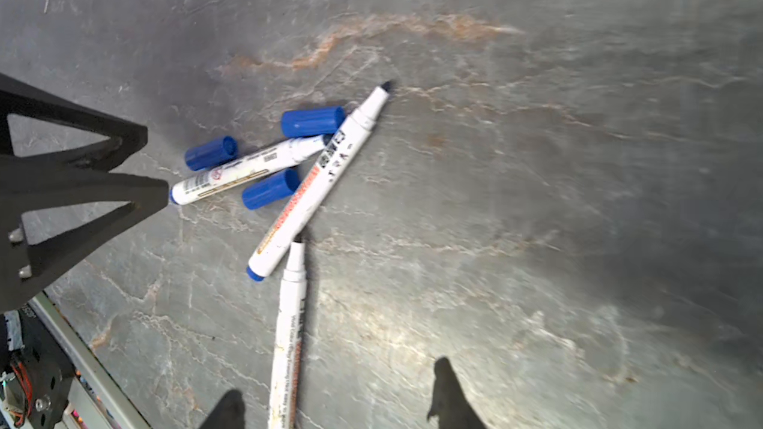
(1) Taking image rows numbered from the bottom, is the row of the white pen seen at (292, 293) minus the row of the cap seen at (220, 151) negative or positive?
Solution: Negative
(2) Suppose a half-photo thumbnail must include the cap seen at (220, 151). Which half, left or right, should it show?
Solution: Left
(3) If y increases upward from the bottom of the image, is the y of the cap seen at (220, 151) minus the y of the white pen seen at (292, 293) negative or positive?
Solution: Positive
